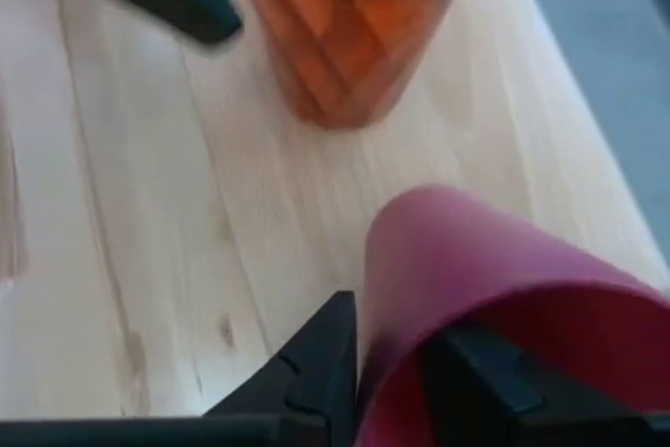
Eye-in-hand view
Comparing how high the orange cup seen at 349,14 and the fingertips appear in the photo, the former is higher.
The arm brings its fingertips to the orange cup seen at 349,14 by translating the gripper 0.011 m left, 0.065 m up and 0.061 m forward.
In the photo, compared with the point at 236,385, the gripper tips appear higher.
